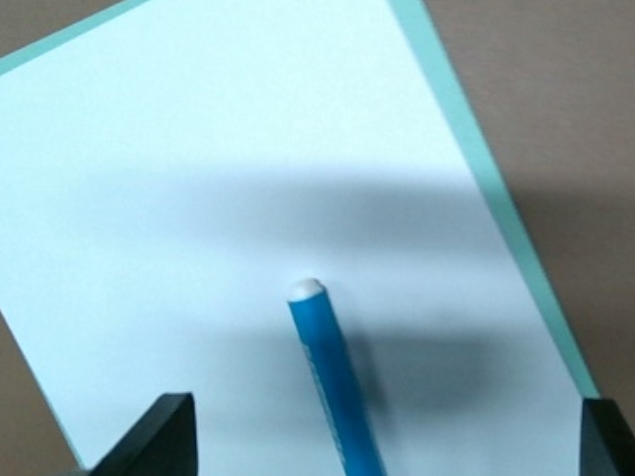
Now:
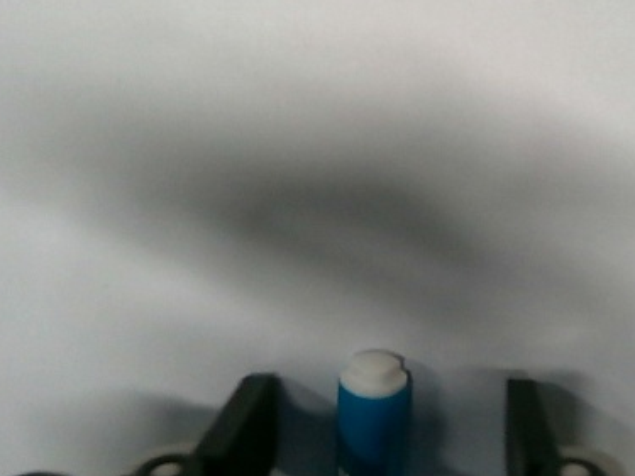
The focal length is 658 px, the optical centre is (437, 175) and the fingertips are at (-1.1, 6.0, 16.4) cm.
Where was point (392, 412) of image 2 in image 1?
[317, 305]
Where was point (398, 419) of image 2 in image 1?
[323, 308]
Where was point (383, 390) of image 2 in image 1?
[308, 295]
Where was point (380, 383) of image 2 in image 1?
[305, 293]
